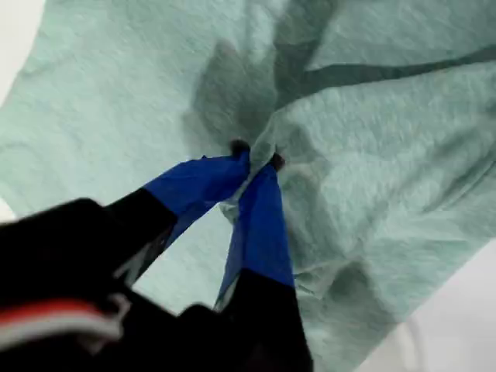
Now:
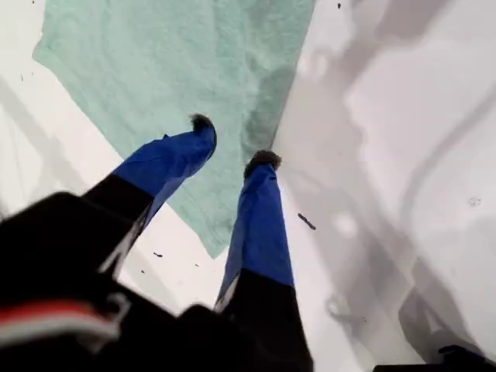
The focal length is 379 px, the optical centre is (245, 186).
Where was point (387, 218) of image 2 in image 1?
out of view
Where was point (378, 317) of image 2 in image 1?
out of view
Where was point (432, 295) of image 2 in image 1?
out of view
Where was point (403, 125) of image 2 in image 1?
out of view
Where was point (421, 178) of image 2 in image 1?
out of view
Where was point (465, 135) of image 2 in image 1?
out of view
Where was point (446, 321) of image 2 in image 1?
out of view
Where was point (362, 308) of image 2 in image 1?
out of view
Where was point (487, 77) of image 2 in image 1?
out of view
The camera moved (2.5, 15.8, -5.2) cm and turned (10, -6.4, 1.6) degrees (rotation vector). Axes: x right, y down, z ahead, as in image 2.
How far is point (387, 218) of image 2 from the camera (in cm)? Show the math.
In image 1: out of view, so can't triangulate
Estimated depth ≈ 23.2 cm
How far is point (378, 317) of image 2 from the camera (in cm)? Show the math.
In image 1: out of view, so can't triangulate
Estimated depth ≈ 25.6 cm
